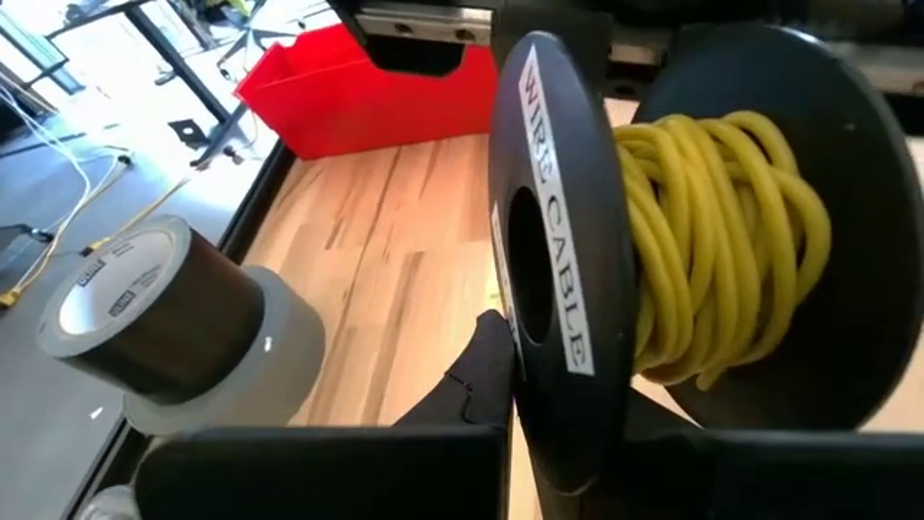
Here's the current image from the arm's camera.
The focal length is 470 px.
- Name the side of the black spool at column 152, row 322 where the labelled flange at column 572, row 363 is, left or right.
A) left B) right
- B
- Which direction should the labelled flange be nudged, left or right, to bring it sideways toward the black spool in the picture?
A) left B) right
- A
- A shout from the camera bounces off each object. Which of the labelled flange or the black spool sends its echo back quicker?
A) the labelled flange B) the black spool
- A
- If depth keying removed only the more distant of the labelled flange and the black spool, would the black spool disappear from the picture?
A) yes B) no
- A
